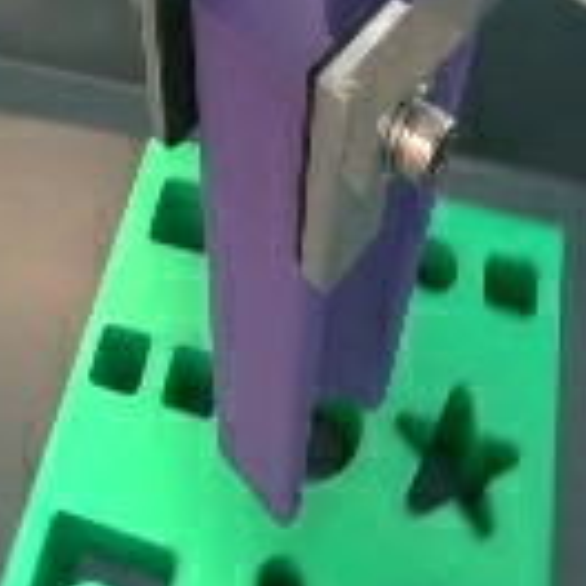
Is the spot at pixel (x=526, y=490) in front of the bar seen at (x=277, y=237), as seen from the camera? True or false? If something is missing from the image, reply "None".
false
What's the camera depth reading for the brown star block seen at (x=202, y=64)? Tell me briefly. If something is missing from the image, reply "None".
None
